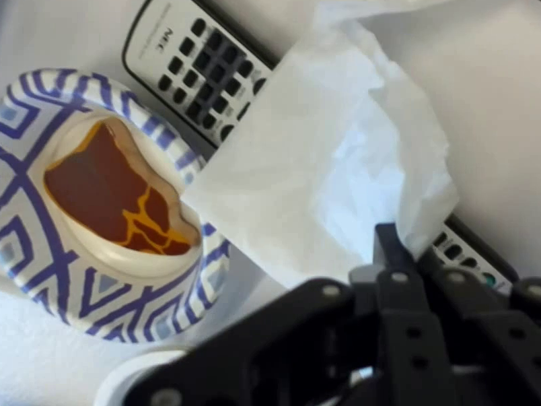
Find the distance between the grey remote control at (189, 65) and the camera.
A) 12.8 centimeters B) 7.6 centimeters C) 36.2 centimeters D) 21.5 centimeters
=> D) 21.5 centimeters
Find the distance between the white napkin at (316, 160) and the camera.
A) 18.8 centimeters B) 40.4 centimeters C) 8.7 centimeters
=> A) 18.8 centimeters
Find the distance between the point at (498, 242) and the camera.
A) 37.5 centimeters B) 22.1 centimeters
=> B) 22.1 centimeters
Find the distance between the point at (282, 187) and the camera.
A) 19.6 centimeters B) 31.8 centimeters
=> A) 19.6 centimeters
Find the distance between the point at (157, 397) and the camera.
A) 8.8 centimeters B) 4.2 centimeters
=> A) 8.8 centimeters
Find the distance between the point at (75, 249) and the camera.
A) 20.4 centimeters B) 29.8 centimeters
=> B) 29.8 centimeters
